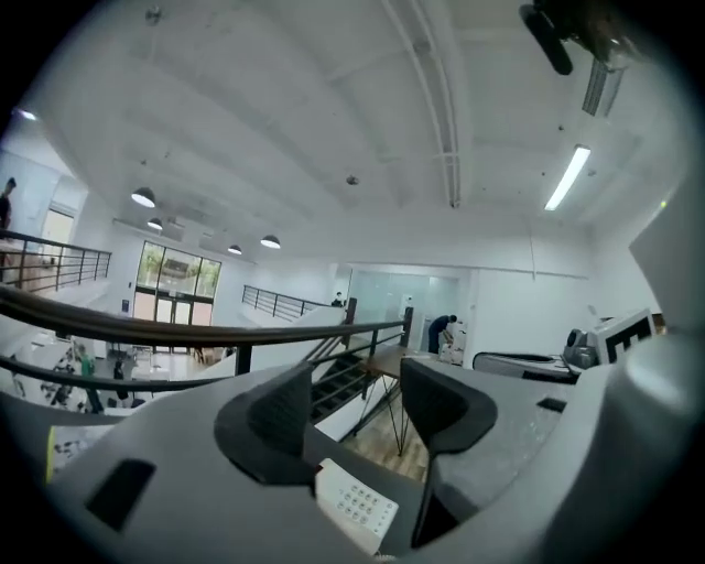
Query: Distance between pixel (321, 267) and pixel (304, 130) please
Options: 6.77 metres | 3.50 metres
Result: 3.50 metres
Query: Looking at this photo, would you say pixel (304, 130) is nearer to the camera than pixel (212, 251)?
Options: Yes | No
Result: Yes
Query: Now find how far pixel (284, 313) is from pixel (461, 203).
Options: 1.90 metres | 5.58 metres | 3.26 metres
Result: 5.58 metres
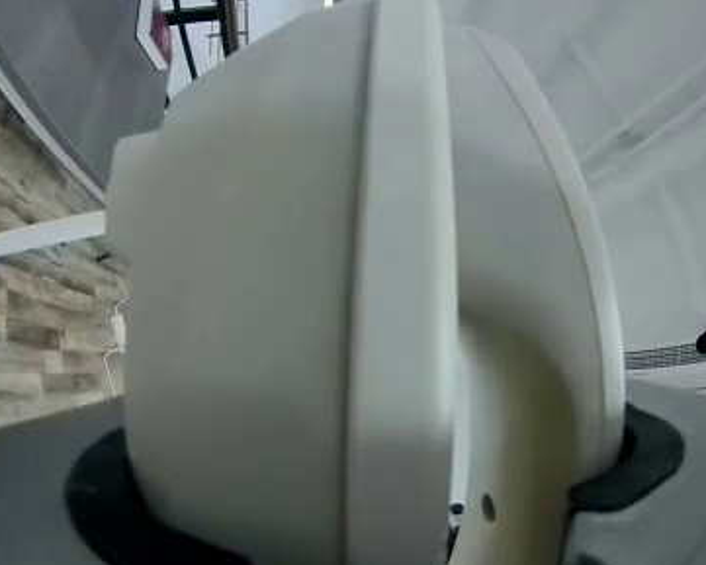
Query: Distance between pixel (548, 30) and pixel (591, 57) please
Options: 2.69 metres | 1.25 metres | 5.79 metres | 0.58 metres
Result: 0.58 metres
Query: Looking at this photo, would you say pixel (229, 24) is nearer to the camera than pixel (480, 16)?
Options: Yes | No
Result: Yes
Query: Now find how far pixel (480, 16) is from pixel (636, 57).
Options: 2.07 metres | 1.02 metres | 4.22 metres
Result: 2.07 metres
